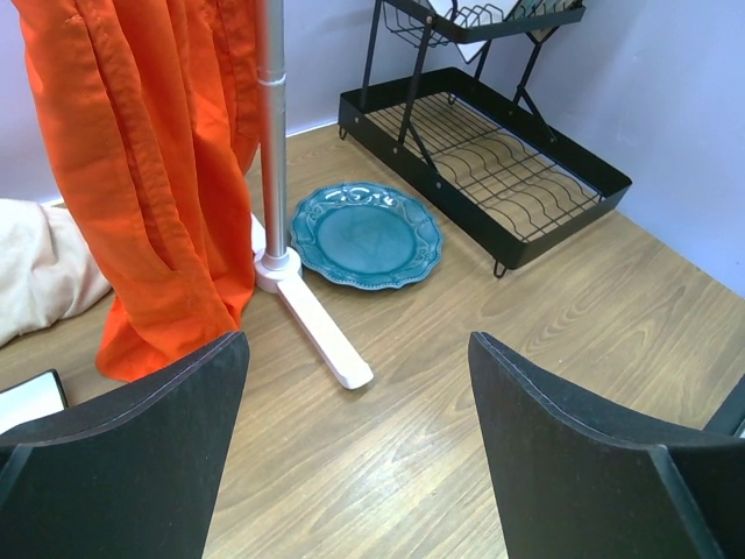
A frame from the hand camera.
Please tell me the depth of the orange garment seen at 125,98 as seen from the camera. Answer in centimeters. Just the number.
Answer: 20.3
From the jaws, how far left or right is the orange garment seen at 125,98 in centimeters? Just the number. Positive means right.
Answer: -10.6
